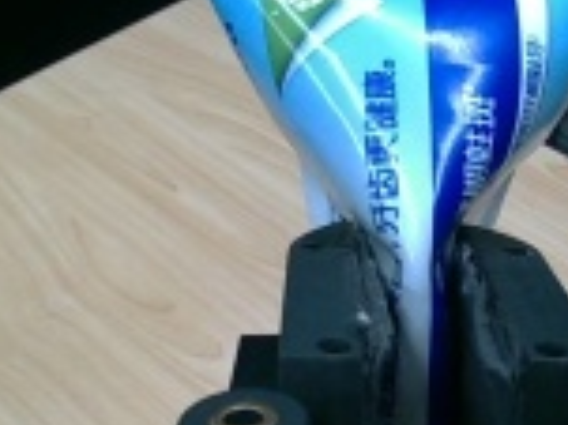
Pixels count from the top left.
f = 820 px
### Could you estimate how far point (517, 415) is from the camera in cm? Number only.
7.4

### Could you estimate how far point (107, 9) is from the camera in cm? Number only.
112.0

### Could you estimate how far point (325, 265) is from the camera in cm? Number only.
9.3

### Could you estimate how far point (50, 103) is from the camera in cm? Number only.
57.7

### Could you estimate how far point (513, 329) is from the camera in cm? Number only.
7.9

